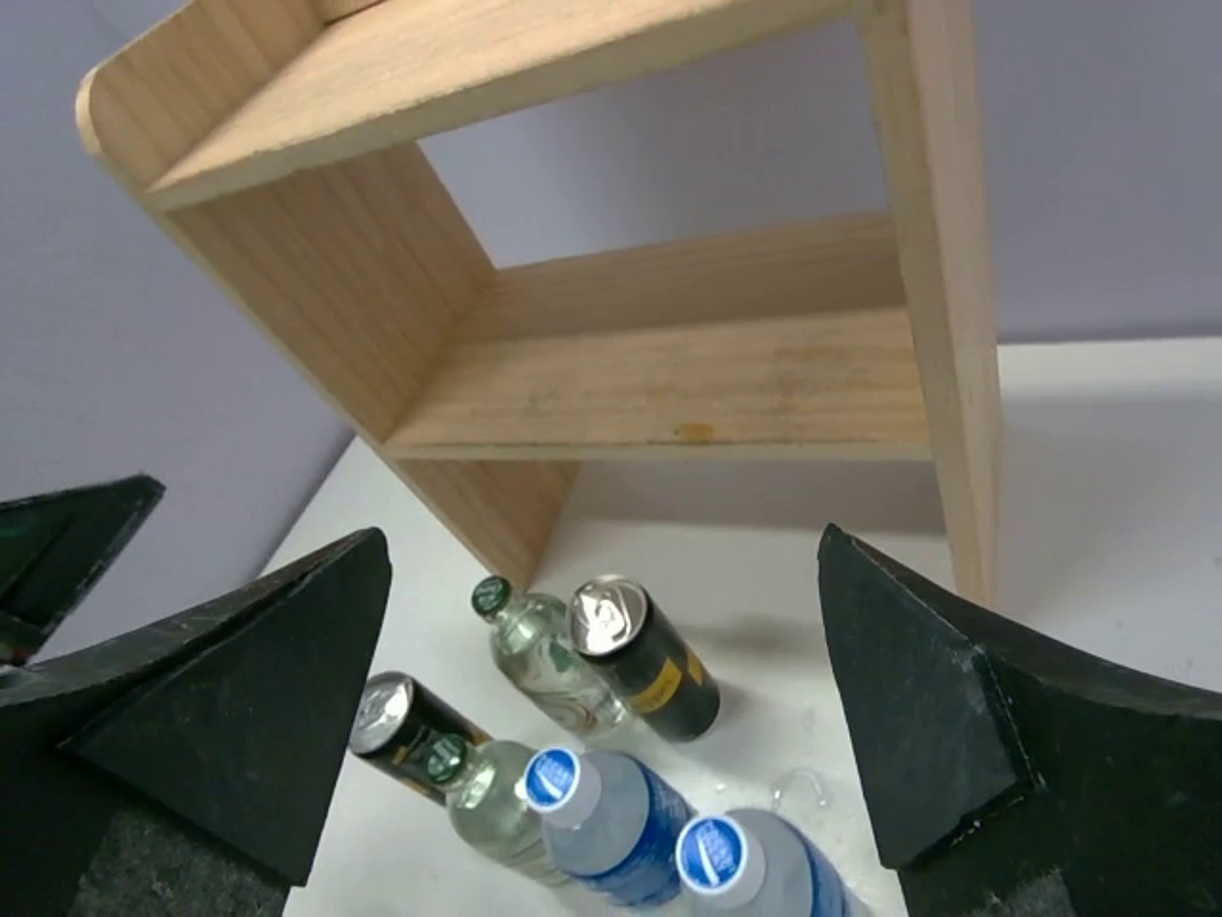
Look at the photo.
### Estimate the camera's range to the can at (x=621, y=631). (in inches) Format: JSON
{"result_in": 17.3}

### The can at (x=621, y=631) width? (in inches) Format: JSON
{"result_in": 2.0}

